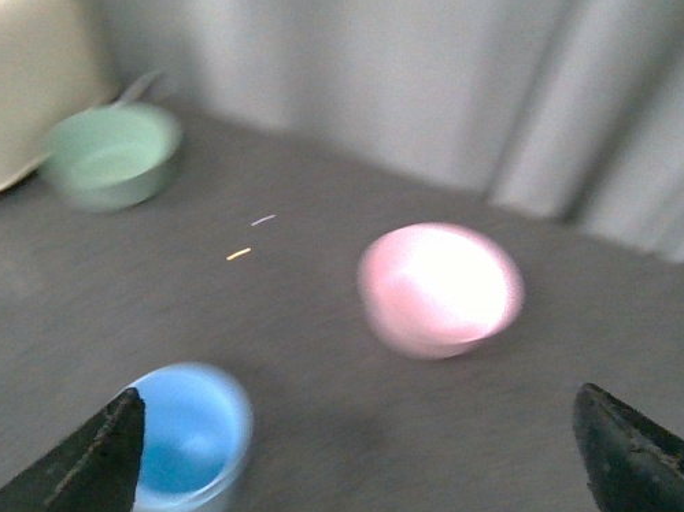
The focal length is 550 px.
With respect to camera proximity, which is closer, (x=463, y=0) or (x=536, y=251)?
(x=463, y=0)

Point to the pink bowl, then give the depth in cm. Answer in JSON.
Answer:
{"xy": [439, 286], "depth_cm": 49.3}

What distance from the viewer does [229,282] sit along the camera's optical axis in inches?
18.94

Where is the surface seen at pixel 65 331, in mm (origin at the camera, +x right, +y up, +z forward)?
(-226, -62, 431)

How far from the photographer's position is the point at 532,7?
0.440 m

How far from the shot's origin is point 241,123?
64.4 cm

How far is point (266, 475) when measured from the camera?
1.210 ft

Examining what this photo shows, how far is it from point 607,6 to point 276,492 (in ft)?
1.354

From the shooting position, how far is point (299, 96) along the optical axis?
602mm

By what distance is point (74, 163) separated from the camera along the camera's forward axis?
54.8cm

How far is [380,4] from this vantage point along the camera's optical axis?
494 millimetres

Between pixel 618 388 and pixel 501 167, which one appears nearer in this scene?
pixel 618 388

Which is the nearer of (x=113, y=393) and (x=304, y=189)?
(x=113, y=393)

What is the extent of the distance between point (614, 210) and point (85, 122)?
542 millimetres

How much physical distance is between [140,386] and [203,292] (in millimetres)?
173

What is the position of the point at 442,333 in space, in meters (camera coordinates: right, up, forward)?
(0.083, -0.065, 0.458)

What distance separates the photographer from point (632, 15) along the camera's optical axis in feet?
1.339

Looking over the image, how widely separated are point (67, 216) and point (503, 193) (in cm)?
43.7

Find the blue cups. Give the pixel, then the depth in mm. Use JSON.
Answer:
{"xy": [185, 438], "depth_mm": 339}
